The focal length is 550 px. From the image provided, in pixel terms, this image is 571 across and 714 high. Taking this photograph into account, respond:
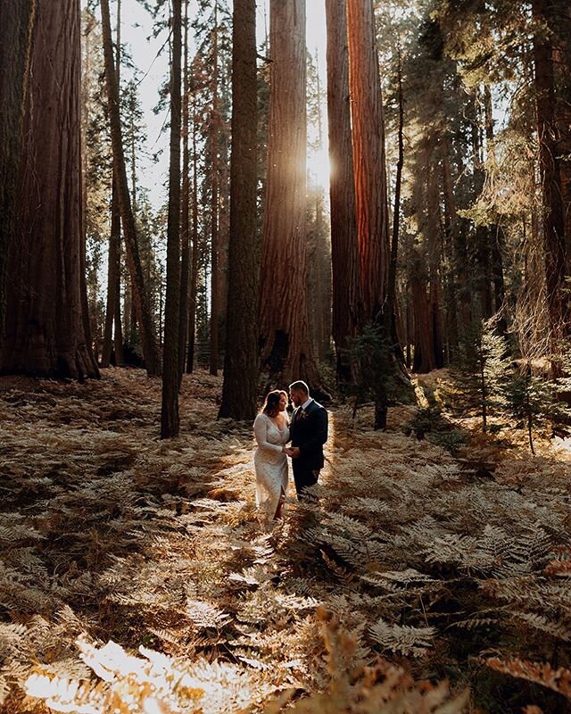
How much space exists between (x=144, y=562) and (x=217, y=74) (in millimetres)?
19793

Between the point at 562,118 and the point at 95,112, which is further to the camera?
the point at 95,112

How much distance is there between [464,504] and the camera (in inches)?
166

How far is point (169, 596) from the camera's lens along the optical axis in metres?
3.15

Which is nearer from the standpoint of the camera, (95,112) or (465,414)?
(465,414)

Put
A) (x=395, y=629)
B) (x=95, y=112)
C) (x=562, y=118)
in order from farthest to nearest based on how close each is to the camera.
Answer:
(x=95, y=112)
(x=562, y=118)
(x=395, y=629)

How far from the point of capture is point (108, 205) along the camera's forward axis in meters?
25.9

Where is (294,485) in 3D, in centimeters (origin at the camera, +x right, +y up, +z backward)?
(11, -145, -618)

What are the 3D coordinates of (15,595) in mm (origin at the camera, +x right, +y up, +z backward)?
(-1526, -1349, -3102)

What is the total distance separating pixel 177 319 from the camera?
26.9ft

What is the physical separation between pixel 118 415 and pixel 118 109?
910 centimetres

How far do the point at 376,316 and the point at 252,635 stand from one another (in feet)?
36.7

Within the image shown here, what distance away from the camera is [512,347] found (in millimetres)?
12219

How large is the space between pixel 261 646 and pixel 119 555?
74.8 inches

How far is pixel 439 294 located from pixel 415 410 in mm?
14971

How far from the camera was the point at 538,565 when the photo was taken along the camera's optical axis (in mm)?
3105

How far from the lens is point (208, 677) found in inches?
80.7

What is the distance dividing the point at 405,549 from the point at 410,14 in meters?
28.8

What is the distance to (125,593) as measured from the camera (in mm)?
3387

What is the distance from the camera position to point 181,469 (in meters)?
6.31

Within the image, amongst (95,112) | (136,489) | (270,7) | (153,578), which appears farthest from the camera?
(95,112)

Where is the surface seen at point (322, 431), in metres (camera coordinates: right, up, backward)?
(0.37, -0.74, -5.46)

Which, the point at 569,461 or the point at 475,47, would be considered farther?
the point at 475,47
